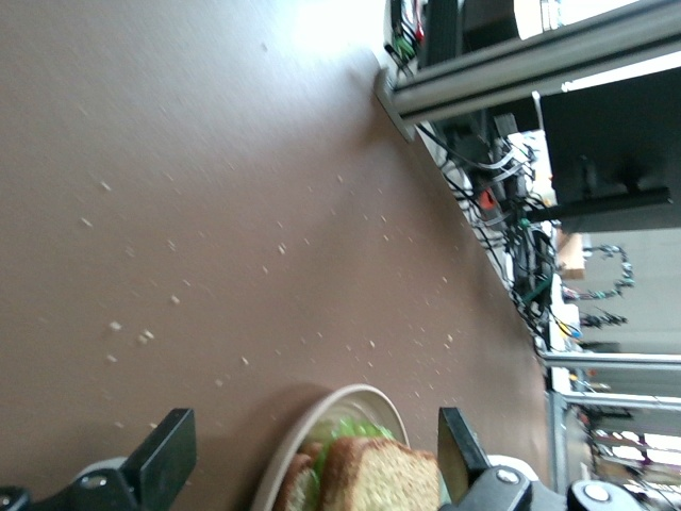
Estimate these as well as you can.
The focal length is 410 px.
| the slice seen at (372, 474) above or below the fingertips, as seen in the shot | below |
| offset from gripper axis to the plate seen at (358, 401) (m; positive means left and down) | -0.020, 0.052 |
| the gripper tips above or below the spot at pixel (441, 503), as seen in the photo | above |
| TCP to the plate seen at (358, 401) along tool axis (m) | 0.129 |
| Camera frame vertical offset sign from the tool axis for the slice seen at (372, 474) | down |
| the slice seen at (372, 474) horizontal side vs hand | right |
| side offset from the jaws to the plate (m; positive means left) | -0.020 |
